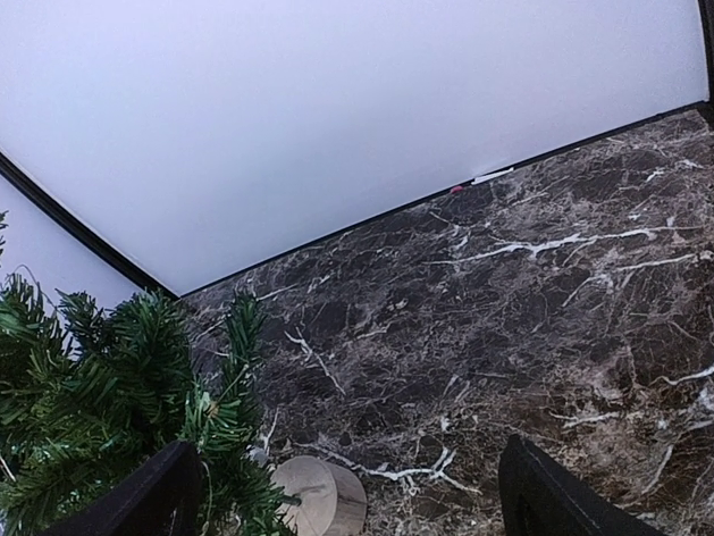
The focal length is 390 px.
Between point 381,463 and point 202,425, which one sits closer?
point 202,425

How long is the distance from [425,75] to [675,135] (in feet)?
1.087

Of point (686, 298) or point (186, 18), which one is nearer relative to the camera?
point (686, 298)

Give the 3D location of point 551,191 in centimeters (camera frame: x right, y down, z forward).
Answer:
(23.7, -9.3, 42.9)

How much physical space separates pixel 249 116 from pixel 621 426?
0.574m

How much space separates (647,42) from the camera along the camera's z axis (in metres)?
0.337

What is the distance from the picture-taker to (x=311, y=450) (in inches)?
15.99

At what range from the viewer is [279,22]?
16.03 inches

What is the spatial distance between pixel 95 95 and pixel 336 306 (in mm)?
525

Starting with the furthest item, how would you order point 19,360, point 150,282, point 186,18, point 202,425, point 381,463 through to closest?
point 150,282
point 186,18
point 381,463
point 202,425
point 19,360

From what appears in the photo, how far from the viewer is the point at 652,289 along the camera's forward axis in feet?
0.944

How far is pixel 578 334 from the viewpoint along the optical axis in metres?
0.313

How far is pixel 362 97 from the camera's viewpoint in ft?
1.575

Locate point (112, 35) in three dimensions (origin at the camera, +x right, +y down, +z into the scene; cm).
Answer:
(-35.2, -33.8, 41.7)

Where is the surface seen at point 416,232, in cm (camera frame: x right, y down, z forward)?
(8.1, -4.9, 52.9)

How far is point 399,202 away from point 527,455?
55.2 centimetres

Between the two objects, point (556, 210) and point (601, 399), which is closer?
point (601, 399)

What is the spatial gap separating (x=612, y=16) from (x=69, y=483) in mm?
633

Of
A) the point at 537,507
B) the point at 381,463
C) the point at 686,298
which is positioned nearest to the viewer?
the point at 537,507

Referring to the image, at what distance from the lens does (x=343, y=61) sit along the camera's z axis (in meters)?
0.444

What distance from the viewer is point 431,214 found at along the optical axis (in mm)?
532

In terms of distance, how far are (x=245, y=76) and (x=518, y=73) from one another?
0.357 metres

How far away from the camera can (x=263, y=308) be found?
0.634m
